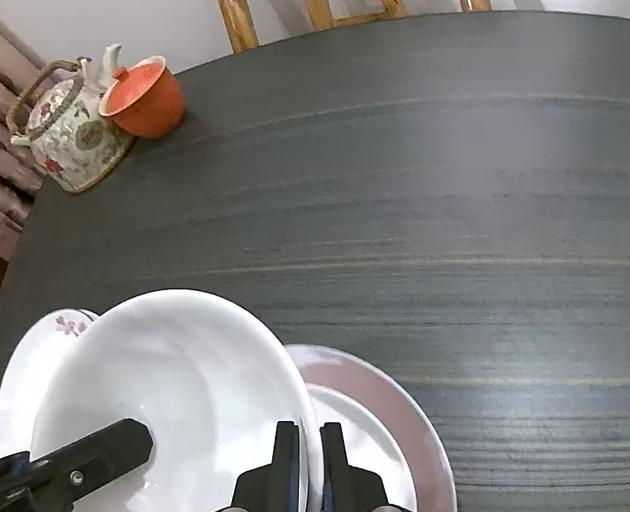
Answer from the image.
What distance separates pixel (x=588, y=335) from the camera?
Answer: 204 millimetres
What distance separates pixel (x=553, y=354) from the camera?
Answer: 207 millimetres
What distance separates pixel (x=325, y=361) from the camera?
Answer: 187 millimetres
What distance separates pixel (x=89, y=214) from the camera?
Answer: 425 millimetres
